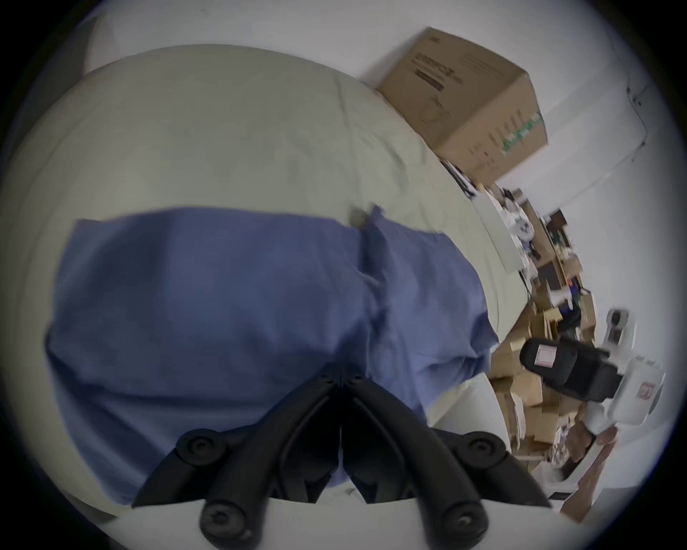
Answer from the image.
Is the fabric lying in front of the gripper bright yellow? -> No, it's blue.
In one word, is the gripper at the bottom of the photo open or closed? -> Closed
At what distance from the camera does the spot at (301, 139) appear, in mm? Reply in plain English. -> It's roughly 222 mm from the lens.
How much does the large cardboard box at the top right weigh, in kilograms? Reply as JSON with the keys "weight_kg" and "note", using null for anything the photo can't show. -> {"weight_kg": null, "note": "The box's weight can't be told from the photo."}
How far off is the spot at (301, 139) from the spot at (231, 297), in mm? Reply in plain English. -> 221 mm
